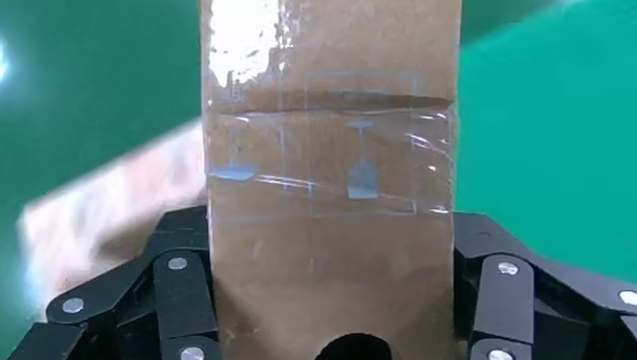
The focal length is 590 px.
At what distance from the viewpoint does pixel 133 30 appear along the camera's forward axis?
0.683m

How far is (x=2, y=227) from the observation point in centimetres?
67.2

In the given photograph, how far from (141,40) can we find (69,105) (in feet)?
0.386

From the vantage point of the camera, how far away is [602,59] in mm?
597

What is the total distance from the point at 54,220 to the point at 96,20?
24.8 cm

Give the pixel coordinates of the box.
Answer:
[331, 145]

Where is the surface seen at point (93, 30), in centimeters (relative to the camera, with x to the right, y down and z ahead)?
(-27.5, -18.3, 69.2)

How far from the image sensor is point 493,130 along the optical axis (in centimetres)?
60.1

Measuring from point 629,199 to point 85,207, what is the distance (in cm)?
56.9

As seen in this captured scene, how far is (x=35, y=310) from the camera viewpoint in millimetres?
652

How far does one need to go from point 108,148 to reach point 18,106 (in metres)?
0.139

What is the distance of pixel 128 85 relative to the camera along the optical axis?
67.4 cm

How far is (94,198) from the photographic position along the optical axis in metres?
0.659

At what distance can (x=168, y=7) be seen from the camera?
2.232ft

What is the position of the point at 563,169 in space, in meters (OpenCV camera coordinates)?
(0.236, -0.010, 0.585)
